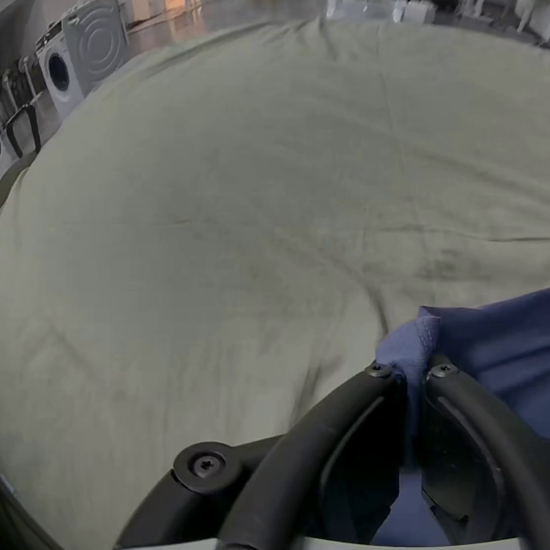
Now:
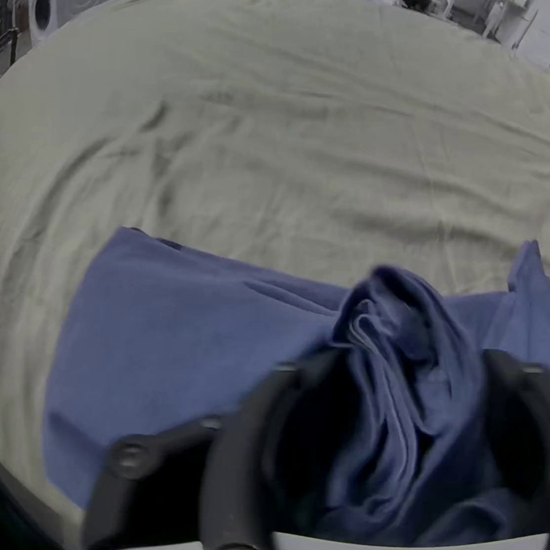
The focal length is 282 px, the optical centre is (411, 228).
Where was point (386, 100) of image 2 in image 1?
out of view
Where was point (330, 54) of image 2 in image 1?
[499, 157]
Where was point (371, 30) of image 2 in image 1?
[496, 94]
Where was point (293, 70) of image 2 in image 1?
[488, 201]
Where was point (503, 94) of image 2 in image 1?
out of view
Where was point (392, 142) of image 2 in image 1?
out of view
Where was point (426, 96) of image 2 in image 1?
out of view
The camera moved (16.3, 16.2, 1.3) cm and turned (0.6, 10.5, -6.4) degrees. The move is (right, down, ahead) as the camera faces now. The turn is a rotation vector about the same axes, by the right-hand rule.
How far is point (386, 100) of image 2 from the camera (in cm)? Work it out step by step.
Match in image 1: out of view, so can't triangulate
Depth ≈ 29.3 cm
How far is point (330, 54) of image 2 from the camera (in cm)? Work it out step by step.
Match in image 1: (499, 157)
Lens distortion: too large to triangulate
Depth ≈ 32.4 cm
